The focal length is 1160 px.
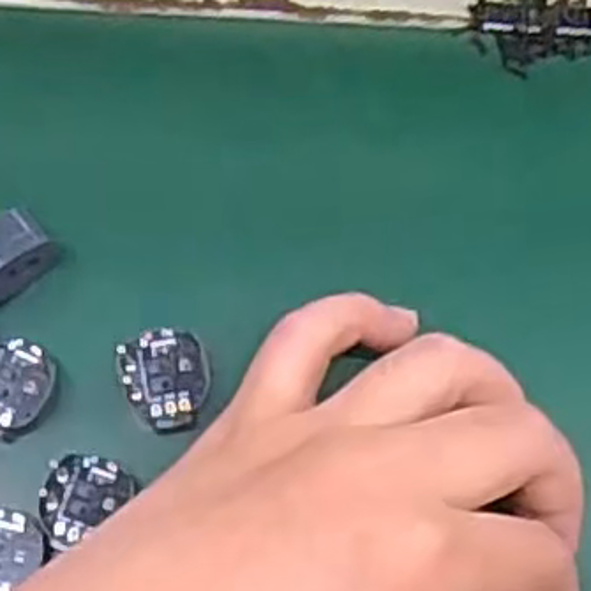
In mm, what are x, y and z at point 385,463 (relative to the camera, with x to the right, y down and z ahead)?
(21, 39, 269)

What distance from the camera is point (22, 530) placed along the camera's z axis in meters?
0.310

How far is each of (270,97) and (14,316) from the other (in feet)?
0.333

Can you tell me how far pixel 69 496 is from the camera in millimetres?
313

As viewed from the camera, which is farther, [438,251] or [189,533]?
[438,251]

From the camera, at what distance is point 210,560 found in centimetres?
26.0

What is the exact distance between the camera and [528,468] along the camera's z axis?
28.8 cm

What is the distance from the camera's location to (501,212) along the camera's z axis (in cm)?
36.5

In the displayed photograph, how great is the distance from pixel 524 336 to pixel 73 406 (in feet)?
0.454

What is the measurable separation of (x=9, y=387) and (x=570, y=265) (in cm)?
17.1

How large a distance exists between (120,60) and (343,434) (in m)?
0.144

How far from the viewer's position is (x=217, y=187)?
13.92 inches

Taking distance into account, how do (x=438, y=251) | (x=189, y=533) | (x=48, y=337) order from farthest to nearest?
(x=438, y=251) > (x=48, y=337) > (x=189, y=533)

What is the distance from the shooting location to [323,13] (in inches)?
14.39

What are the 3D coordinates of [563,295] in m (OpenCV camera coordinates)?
(0.080, 0.001, 0.365)

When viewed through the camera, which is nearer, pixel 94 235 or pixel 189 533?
pixel 189 533

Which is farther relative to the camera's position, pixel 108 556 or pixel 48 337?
pixel 48 337

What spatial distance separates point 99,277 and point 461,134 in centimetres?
11.6

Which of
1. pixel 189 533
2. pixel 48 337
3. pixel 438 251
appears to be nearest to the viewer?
pixel 189 533

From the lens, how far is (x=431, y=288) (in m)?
0.364

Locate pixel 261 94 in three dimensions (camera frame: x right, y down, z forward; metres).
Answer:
(-0.011, -0.060, 0.360)

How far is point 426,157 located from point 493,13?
0.047 meters

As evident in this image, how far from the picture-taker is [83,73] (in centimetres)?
35.5
